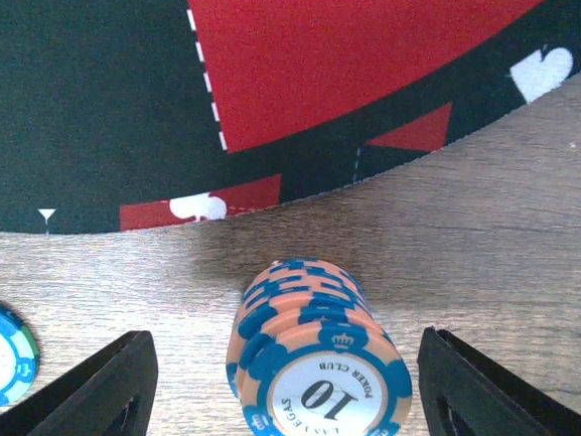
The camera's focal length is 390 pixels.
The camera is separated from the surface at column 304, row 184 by one hundred seven millimetres.
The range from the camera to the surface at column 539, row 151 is one hundred nine millimetres.
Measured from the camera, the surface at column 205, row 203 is one hundred eight millimetres away.
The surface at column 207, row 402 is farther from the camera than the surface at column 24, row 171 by twenty-eight millimetres.
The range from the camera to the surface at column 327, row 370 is eighty-seven millimetres.
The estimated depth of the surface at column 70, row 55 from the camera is ninety-six millimetres.
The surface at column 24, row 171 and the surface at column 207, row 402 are ninety-one millimetres apart.
